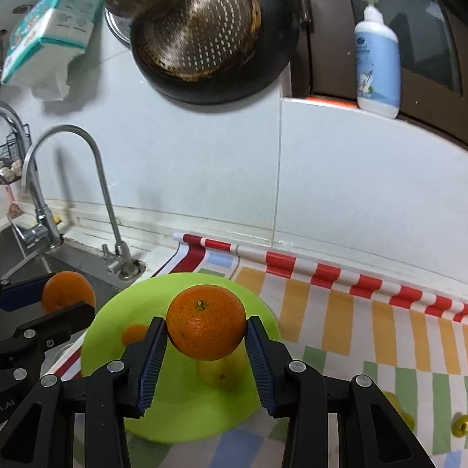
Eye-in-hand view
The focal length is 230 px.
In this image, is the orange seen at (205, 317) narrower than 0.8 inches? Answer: Nope.
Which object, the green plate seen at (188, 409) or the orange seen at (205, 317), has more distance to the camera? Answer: It would be the green plate.
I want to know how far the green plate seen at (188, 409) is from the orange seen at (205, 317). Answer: About 13.7 centimetres, straight-line.
